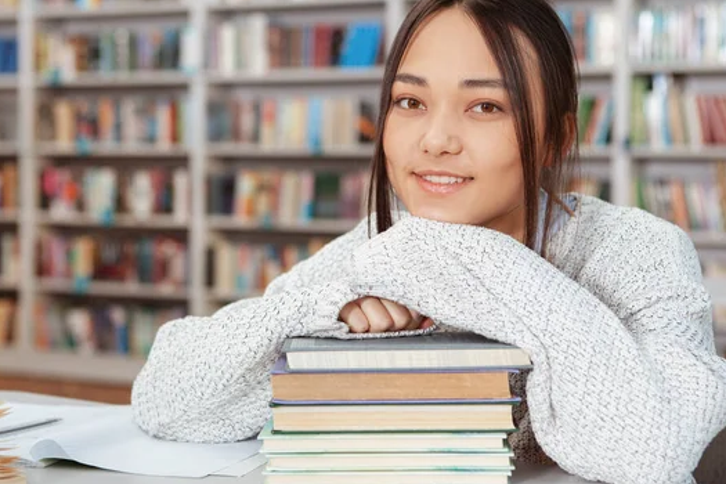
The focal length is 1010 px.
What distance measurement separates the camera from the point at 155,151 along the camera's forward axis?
4.99m

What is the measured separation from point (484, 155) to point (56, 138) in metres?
4.58

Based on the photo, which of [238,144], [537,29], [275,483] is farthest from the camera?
[238,144]

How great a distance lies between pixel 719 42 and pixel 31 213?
344 cm

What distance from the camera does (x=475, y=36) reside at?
1.04 m

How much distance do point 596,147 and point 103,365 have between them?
2.66 metres

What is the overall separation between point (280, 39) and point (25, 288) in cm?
190

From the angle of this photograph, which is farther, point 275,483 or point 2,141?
point 2,141

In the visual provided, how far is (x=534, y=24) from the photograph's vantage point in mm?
1076

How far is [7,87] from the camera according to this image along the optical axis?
543 centimetres

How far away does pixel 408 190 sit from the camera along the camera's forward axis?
42.7 inches

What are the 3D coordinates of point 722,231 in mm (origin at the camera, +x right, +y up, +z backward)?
(1461, 42, -4112)

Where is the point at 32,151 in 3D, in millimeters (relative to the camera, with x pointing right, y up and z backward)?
(-1707, 468, -5206)

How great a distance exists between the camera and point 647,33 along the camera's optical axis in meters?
4.16

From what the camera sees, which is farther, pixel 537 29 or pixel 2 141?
pixel 2 141

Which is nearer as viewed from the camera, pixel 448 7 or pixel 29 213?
pixel 448 7

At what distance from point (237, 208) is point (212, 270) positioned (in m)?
0.33

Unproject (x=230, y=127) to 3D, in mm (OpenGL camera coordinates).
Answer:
(-644, 554, -4894)

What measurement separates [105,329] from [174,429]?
4298 millimetres

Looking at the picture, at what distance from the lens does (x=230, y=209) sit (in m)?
4.94

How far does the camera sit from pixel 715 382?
3.03ft

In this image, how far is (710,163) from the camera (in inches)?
175

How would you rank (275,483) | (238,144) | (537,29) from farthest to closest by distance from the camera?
(238,144), (537,29), (275,483)
